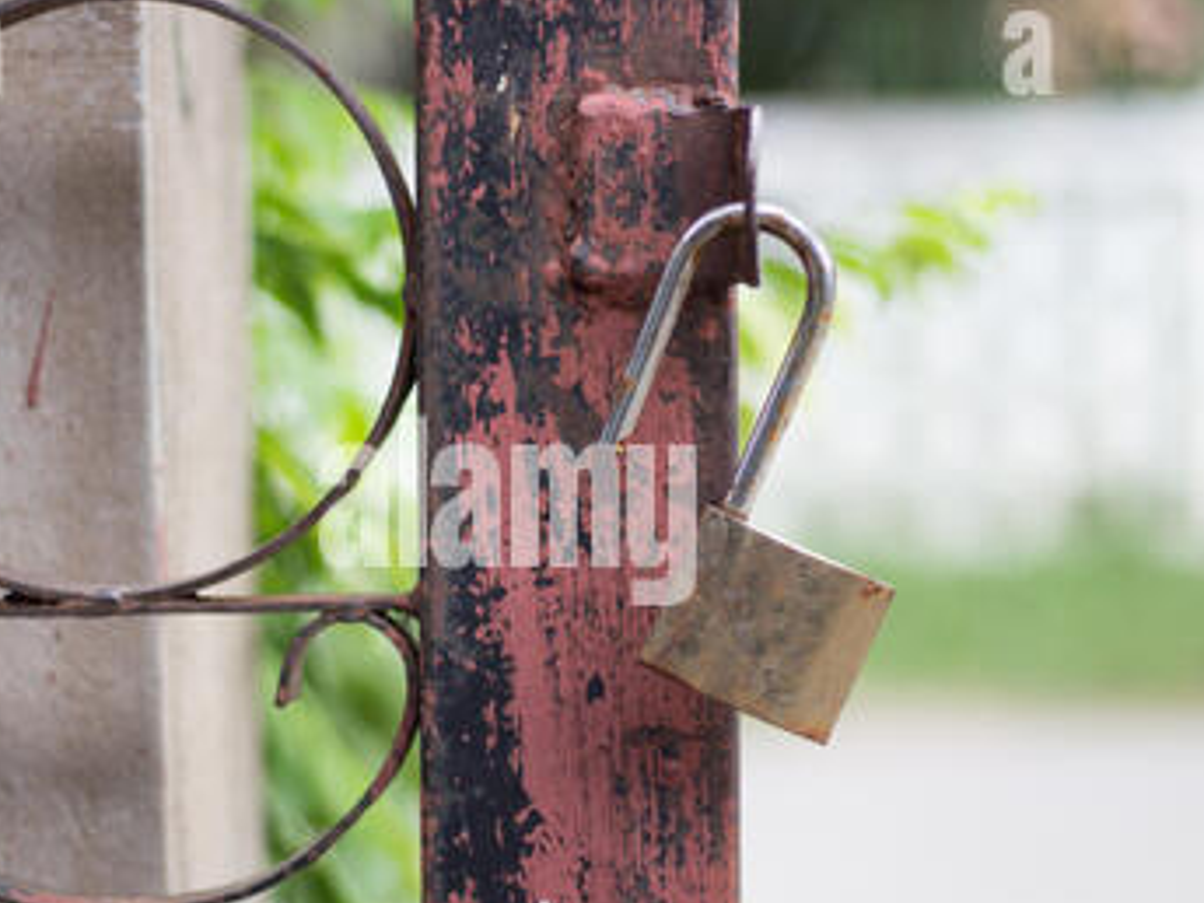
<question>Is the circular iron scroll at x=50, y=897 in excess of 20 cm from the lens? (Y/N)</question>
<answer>Y</answer>
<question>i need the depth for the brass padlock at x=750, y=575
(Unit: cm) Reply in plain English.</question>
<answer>Relative to the camera, the brass padlock at x=750, y=575 sits at a depth of 41.6 cm.</answer>
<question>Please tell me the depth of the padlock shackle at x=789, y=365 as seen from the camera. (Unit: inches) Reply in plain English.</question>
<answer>From the viewpoint of this photo, the padlock shackle at x=789, y=365 is 16.6 in away.</answer>
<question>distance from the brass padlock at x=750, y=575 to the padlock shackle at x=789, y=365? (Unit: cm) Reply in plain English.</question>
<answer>Measured in 3D, the distance from the brass padlock at x=750, y=575 to the padlock shackle at x=789, y=365 is 3.7 cm.</answer>
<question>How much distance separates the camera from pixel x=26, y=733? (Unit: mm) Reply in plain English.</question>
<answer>Pixel x=26, y=733 is at a depth of 511 mm.</answer>
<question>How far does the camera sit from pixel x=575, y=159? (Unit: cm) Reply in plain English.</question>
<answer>The camera sees pixel x=575, y=159 at a depth of 44.6 cm.</answer>
